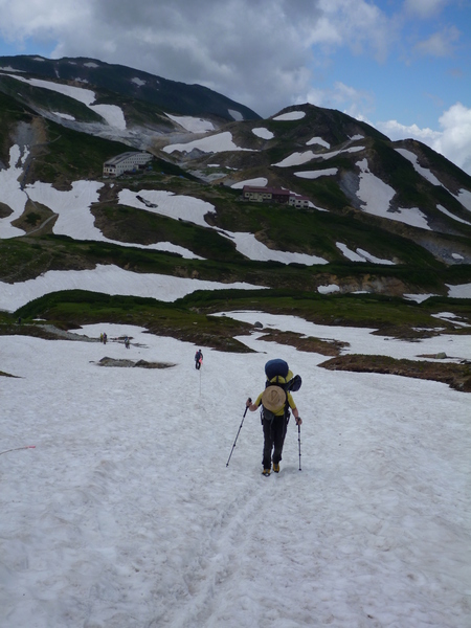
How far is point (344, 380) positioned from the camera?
29.1m

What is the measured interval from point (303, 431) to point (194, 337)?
3663 cm

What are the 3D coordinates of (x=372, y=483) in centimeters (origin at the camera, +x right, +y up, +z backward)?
(356, -441, -1174)

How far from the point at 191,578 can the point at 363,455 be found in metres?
7.80

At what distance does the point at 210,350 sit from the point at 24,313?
4380 cm

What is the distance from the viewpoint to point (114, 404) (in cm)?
2033

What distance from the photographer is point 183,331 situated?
56781 mm

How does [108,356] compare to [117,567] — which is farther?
[108,356]

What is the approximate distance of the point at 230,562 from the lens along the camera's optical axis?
27.1 feet

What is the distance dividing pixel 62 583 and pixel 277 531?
14.6 ft

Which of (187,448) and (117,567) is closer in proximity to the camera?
(117,567)

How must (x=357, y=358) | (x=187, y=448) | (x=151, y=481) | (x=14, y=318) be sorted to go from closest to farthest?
(x=151, y=481)
(x=187, y=448)
(x=357, y=358)
(x=14, y=318)

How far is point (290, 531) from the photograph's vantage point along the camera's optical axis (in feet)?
31.1

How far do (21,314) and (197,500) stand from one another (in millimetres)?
73749

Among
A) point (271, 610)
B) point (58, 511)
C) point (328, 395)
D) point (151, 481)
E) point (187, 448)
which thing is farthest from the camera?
point (328, 395)

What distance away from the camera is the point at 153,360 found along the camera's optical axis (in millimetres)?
38094

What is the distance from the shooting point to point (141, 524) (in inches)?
363

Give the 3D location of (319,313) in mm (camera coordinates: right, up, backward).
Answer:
(14407, 89, -77000)

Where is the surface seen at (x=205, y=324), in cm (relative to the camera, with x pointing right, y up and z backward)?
(-401, -148, -6059)

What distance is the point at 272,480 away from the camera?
1245 cm

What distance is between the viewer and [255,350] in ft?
157

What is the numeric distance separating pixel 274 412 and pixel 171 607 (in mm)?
6011

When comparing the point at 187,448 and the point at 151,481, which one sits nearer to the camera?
the point at 151,481
